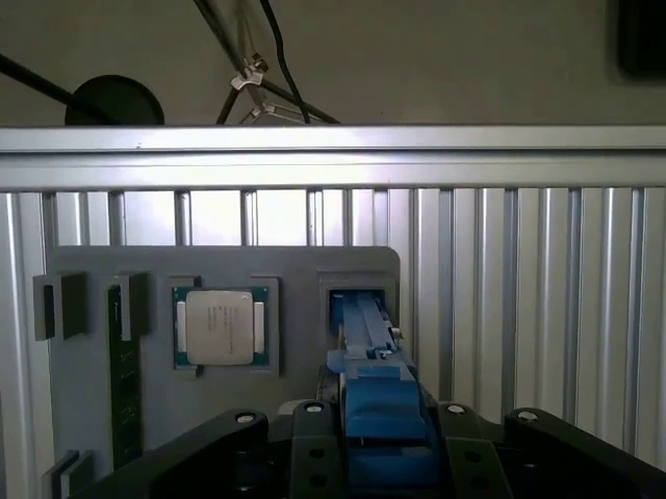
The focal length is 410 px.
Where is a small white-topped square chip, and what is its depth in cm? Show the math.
Pixel: (221, 316)
Opposite edges: (219, 291), (220, 365)
Span in the image = sqrt((220 - 219)^2 + (365 - 291)^2) = 74 px
Physical span ≈ 4.2 cm
Distance = focal length * physical span / span in the image = 410 * 4.2 / 74 = 23.3 cm
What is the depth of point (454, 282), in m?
0.254
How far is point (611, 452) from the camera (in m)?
0.096
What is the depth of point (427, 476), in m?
0.100
